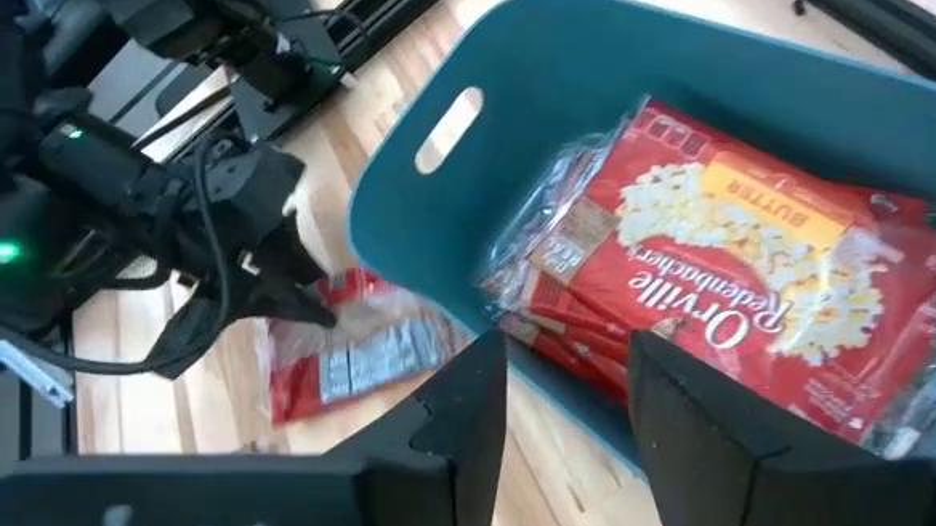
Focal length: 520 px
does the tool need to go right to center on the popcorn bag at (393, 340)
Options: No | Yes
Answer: No
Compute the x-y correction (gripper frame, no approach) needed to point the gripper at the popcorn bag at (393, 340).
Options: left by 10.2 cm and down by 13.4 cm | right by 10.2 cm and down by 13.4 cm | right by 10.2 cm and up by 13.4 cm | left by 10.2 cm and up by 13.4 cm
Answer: left by 10.2 cm and down by 13.4 cm
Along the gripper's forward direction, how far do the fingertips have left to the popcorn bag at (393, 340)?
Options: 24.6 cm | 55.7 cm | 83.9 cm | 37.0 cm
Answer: 24.6 cm
